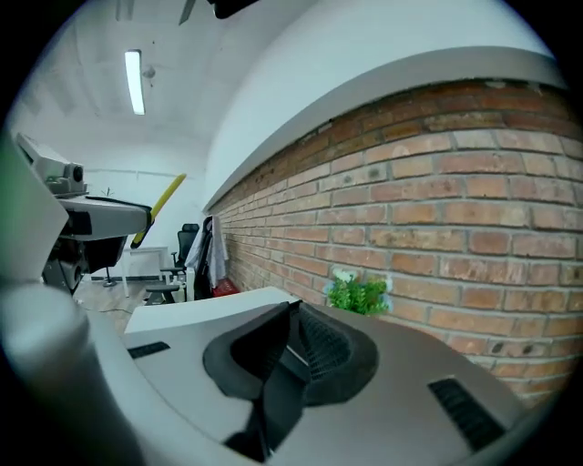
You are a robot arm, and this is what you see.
(1) camera distance: the spot at (405, 248) less than the spot at (180, 157)?
Solution: Yes.
(2) Is the spot at (307, 144) nearer to the point the photo was taken from than the spot at (364, 120)?
Solution: No.
(3) Given the spot at (380, 277) and the spot at (195, 257), return the one farther from the camera. Reply in plain English.
Solution: The spot at (195, 257), it's more distant.
(4) Tell me how far into the scene the spot at (201, 160) sits, measured from the camera. (in centimeters) Reply in plain English.
Solution: I'd say 276.9 cm.
